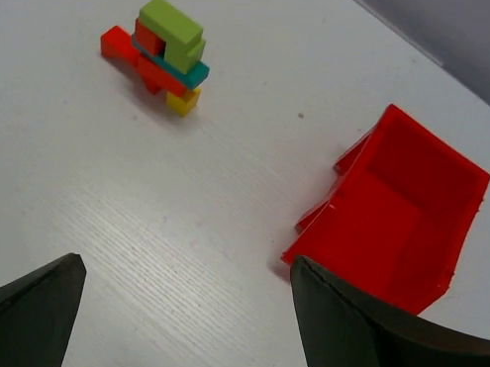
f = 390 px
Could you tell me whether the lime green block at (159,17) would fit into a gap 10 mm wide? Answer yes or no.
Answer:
No.
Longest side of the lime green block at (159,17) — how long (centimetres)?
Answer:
5.3 cm.
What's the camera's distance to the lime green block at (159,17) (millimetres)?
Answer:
321 mm.
